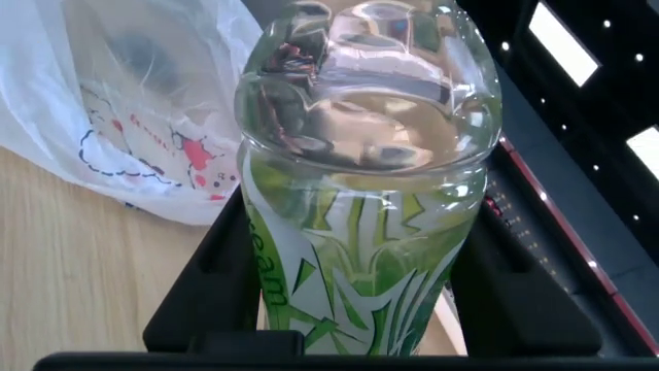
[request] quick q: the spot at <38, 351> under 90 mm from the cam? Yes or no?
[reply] No
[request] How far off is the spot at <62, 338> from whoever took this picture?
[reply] About 198 mm
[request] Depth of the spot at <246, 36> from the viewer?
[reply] About 402 mm
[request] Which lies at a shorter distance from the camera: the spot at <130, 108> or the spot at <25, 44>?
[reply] The spot at <25, 44>
